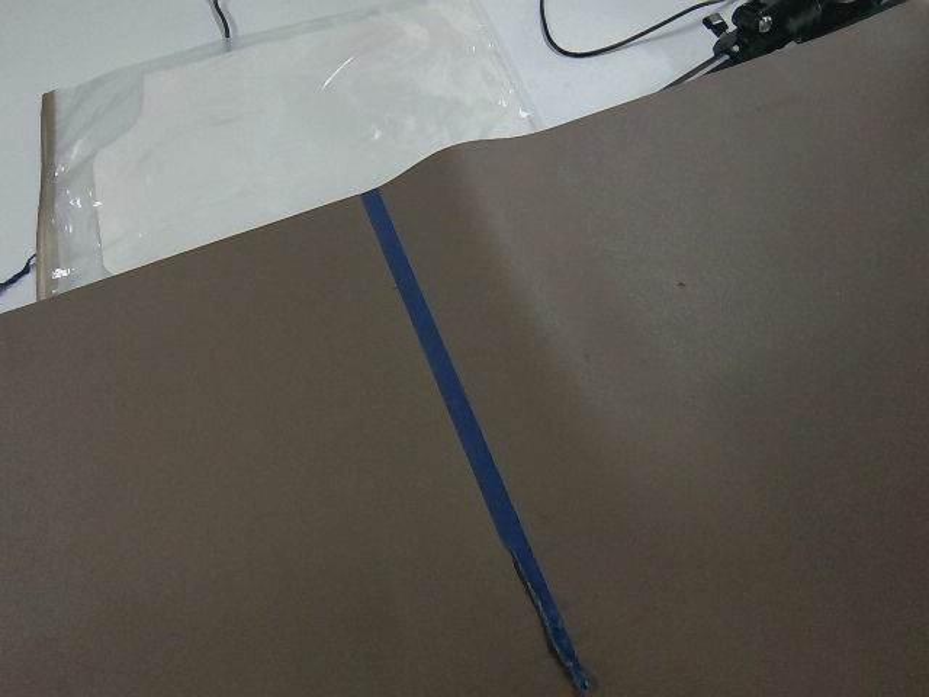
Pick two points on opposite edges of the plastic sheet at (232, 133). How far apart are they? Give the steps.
Actual size ≈ 37.4 cm
Edges: (42, 197), (495, 46)
Apparent size = sqrt((495 - 42)^2 + (197 - 46)^2) = 478 px
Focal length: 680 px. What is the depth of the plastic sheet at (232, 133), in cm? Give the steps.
Distance = focal length * actual size / apparent size = 680 * 37.4 / 478 = 53.2 cm
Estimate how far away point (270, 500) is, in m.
0.290
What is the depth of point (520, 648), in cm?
25.7
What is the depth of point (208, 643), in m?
0.265
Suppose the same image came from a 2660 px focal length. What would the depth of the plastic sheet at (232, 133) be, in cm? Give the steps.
Distance = focal length * actual size / apparent size = 2660 * 37.4 / 478 = 208.1 cm
